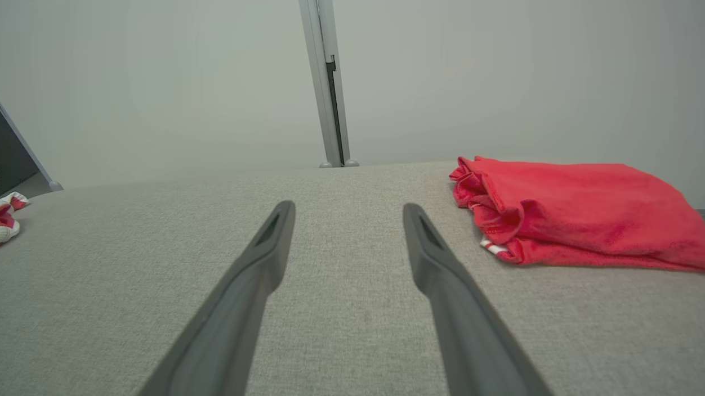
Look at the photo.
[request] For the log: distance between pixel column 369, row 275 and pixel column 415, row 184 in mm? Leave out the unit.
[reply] 164
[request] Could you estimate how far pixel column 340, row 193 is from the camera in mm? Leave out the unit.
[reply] 356
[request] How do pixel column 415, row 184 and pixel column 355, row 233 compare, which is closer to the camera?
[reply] pixel column 355, row 233
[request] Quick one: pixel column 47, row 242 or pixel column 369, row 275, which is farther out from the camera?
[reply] pixel column 47, row 242
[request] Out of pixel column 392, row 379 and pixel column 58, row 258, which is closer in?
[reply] pixel column 392, row 379
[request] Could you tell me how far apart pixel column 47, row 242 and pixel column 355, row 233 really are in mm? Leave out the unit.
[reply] 401
